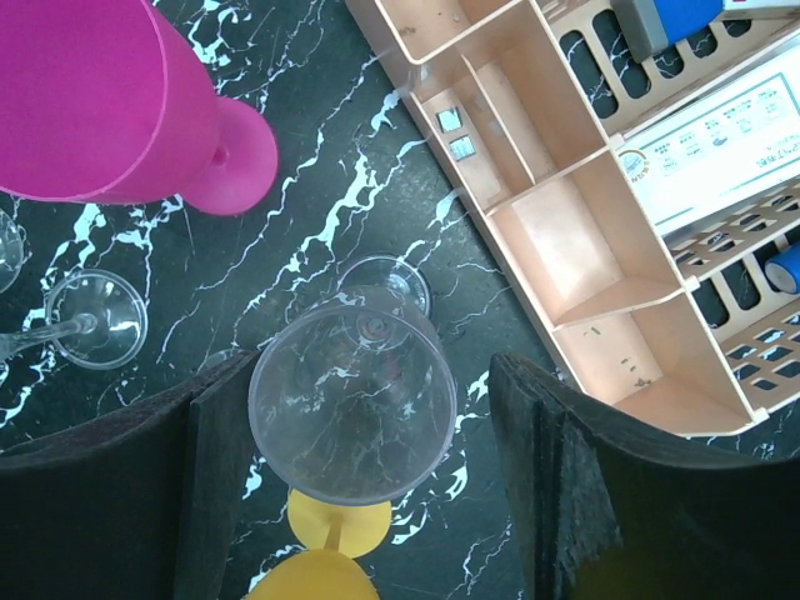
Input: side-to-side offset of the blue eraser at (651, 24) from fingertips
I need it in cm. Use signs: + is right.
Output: 16
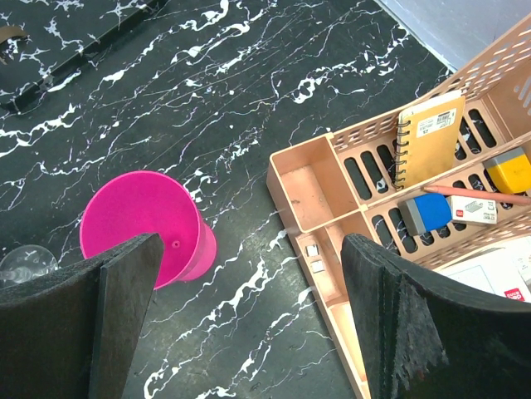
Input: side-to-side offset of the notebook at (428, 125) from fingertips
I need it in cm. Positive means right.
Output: 19
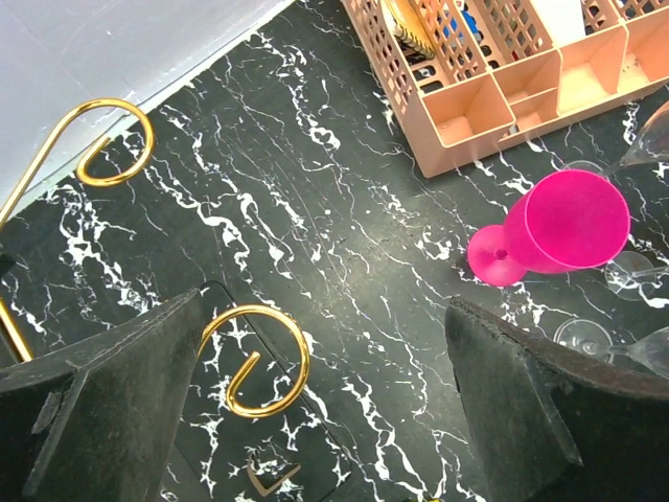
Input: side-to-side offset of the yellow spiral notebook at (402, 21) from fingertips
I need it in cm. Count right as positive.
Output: 9
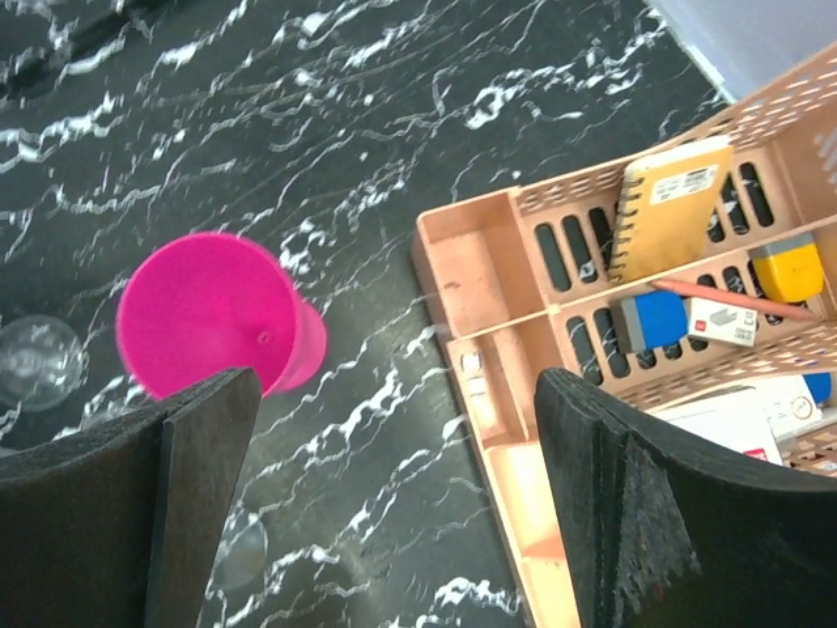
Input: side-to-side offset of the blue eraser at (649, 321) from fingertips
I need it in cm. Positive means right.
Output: 19
